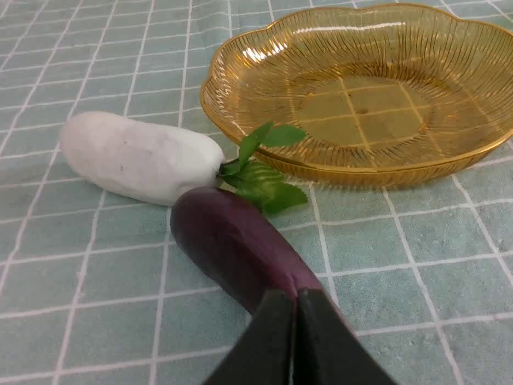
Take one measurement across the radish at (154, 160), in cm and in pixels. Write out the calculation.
Actual size: about 14.0 cm
Opposite edges: (63, 154), (271, 168)
Size in the image = sqrt((271 - 63)^2 + (168 - 154)^2) = 208 px
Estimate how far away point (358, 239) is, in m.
0.297
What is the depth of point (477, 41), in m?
0.405
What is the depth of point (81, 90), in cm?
45.7
